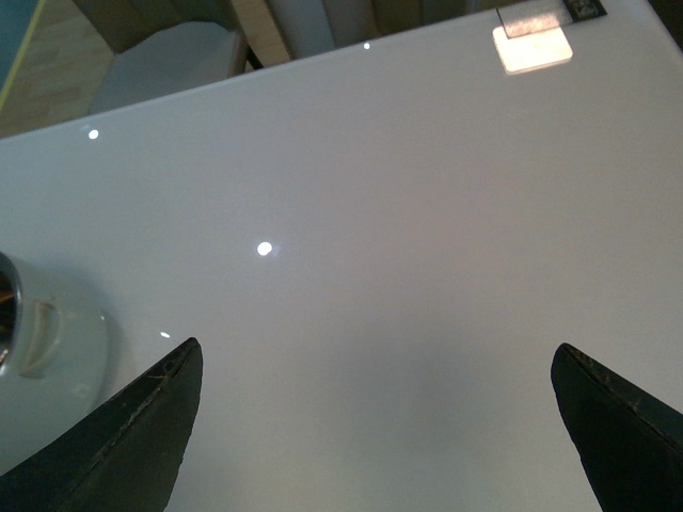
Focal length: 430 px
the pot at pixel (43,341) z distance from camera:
41.4 centimeters
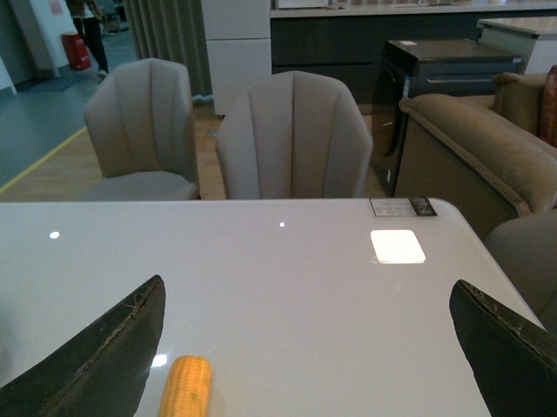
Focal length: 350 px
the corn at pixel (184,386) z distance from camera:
38.3 centimeters
